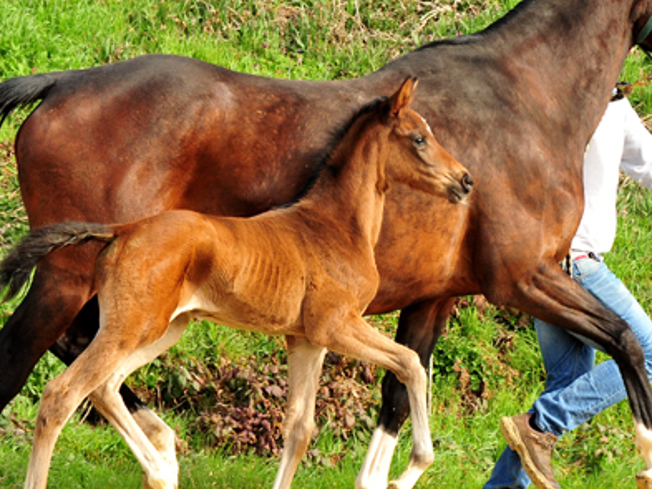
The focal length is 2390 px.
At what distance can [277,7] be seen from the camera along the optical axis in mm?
20324

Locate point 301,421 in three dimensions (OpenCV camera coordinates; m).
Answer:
(-0.11, 0.77, 10.32)

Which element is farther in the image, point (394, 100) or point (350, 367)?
point (350, 367)

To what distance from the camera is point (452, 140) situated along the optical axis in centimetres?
1105

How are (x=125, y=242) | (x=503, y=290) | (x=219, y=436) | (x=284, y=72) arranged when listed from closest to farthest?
(x=125, y=242), (x=503, y=290), (x=219, y=436), (x=284, y=72)

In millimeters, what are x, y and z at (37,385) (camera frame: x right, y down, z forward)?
(-1693, 827, 14062)

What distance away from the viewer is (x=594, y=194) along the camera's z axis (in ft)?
38.9

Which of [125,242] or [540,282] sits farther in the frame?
[540,282]

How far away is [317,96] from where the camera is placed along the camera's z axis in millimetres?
11026

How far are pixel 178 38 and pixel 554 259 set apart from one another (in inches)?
332

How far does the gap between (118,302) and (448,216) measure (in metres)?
2.21

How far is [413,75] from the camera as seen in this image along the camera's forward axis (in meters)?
11.4

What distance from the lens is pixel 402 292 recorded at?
11.1 metres

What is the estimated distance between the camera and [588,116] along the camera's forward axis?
1176 centimetres

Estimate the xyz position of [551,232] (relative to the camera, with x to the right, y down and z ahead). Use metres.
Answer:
(1.04, -0.05, 10.99)

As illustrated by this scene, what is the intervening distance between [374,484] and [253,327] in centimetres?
136

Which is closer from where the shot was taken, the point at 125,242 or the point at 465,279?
the point at 125,242

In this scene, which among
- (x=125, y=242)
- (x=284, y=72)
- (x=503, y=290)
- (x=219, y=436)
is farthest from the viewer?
(x=284, y=72)

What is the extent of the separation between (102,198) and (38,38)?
777 centimetres

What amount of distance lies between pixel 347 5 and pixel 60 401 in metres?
11.8

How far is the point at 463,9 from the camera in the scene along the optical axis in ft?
69.5

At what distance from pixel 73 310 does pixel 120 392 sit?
0.85 metres

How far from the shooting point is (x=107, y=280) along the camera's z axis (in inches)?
363
